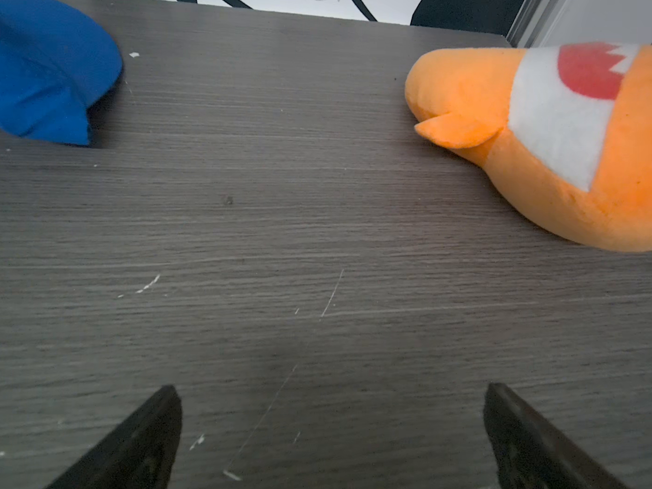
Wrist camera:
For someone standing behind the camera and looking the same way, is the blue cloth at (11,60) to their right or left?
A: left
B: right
A

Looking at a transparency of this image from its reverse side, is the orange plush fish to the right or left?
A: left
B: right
A

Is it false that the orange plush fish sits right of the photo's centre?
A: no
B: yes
A

